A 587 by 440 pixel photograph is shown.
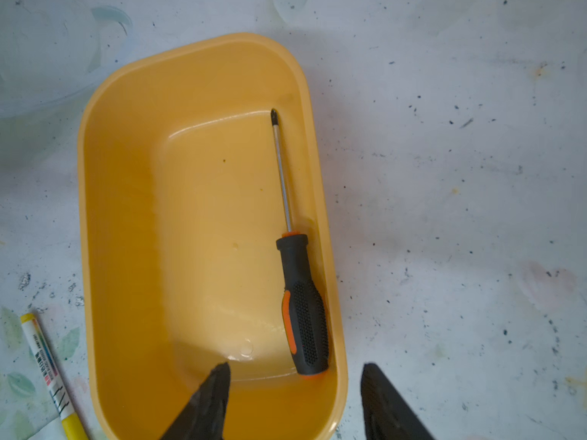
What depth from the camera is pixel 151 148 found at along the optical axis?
0.235 meters

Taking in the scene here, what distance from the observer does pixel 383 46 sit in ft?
0.711

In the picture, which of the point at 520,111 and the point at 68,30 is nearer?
the point at 520,111

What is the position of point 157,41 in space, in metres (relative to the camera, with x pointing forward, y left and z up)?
(0.259, 0.134, 0.164)

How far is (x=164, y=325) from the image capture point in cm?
22.1

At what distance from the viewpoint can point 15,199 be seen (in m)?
0.278

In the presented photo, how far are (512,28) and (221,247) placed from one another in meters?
0.284

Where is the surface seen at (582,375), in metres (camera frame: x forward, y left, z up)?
(0.169, -0.199, -0.099)

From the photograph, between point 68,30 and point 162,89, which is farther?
point 68,30

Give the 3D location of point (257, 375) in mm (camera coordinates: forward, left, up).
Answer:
(210, 30, -121)

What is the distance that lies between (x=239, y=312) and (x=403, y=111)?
20.7 cm

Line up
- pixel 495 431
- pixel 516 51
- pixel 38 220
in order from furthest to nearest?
1. pixel 38 220
2. pixel 516 51
3. pixel 495 431

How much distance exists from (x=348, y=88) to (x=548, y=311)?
0.216m

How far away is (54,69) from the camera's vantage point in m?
0.282

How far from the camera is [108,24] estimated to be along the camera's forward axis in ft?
0.894

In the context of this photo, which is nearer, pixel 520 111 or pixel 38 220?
pixel 520 111

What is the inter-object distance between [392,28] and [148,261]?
276 millimetres

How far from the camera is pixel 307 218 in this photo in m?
0.213

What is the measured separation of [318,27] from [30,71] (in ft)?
1.028

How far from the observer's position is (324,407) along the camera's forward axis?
0.149 meters

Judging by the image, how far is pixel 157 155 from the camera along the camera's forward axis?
9.44 inches

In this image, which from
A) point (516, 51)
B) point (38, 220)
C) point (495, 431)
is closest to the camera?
point (495, 431)

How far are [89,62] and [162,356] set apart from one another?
11.23 inches
